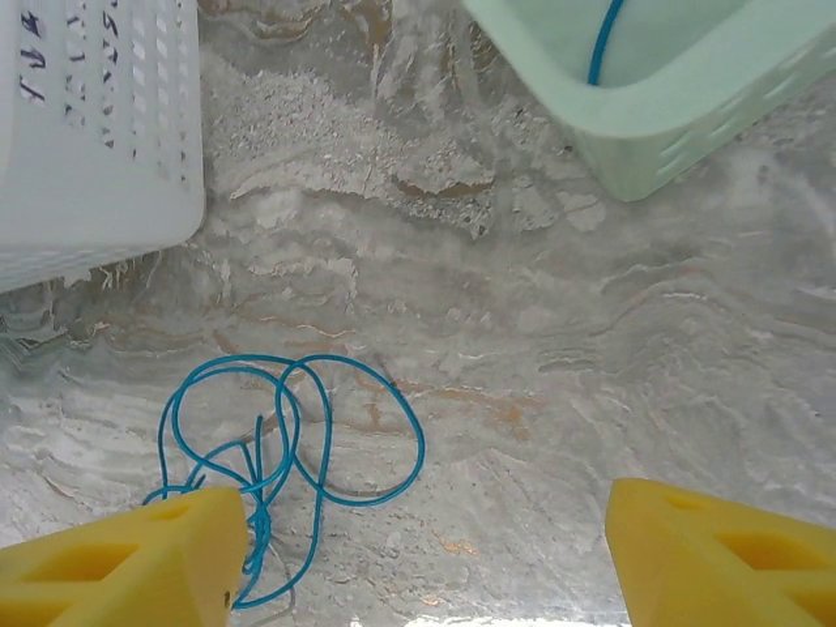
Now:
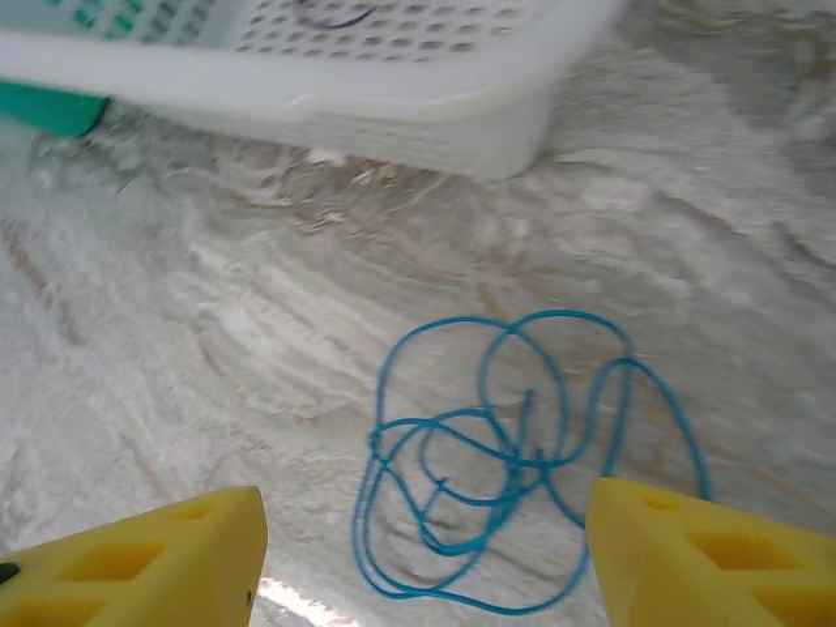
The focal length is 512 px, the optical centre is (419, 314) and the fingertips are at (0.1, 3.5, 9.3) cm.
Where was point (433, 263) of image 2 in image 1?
[177, 330]
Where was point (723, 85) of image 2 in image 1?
[319, 78]
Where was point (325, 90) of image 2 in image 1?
out of view
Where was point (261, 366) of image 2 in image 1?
[93, 477]
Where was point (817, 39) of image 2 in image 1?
[367, 9]
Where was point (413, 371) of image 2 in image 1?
[194, 428]
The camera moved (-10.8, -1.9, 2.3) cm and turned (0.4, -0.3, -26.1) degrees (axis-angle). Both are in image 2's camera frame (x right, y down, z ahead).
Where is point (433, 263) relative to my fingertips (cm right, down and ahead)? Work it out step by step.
Same point in image 1: (177, 330)
Lens distortion: small
Corrected for the turn = (177, 330) rotated by (-0.4, 0.3, 26.1) degrees = (197, 226)
Disparity in x = 197 − 433 = -236 px
Pixels from centre = 197 − 419 = -222 px
Depth = (focal length × move right − pixels from centre × move ahead) ÷ disparity = (512 × (-10.8) − (-222) × 2.3) ÷ (-236) = (-5529.6 − (-510.6)) ÷ (-236) = -5019 ÷ (-236) = 21.3 cm
Right of the camera = (x − centre x) × depth ÷ focal length = (433 − 419) × 21.3 ÷ 512 = 0.6 cm
Down from the camera = (y − centre y) × depth ÷ focal length = (263 − 314) × 21.3 ÷ 512 = -2.1 cm
Offset = (right, down, depth) − fingertips = (0.6, -2.1, 21.3) − (0.1, 3.5, 9.3) = (0.5, -5.6, 12.0) cm
Between the fingers? no
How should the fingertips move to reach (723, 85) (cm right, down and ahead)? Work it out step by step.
Same point in image 1: (319, 78)
Lens distortion: small
Corrected for the turn = (319, 78) rotated by (-0.4, 0.3, 26.1) degrees = (435, 63)
Disparity in x = 435 − 723 = -288 px
Pixels from centre = 435 − 419 = 16 px
Depth = (focal length × move right − pixels from centre × move ahead) ÷ disparity = (512 × (-10.8) − 16 × 2.3) ÷ (-288) = (-5529.6 − 36.8) ÷ (-288) = -5566.4 ÷ (-288) = 19.3 cm
Right of the camera ≈ 11.6 cm
Down from the camera ≈ -8.7 cm
Offset = (right, down, depth) − fingertips = (11.6, -8.7, 19.3) − (0.1, 3.5, 9.3) = (11.5, -12.2, 10.0) cm
Between the fingers? no
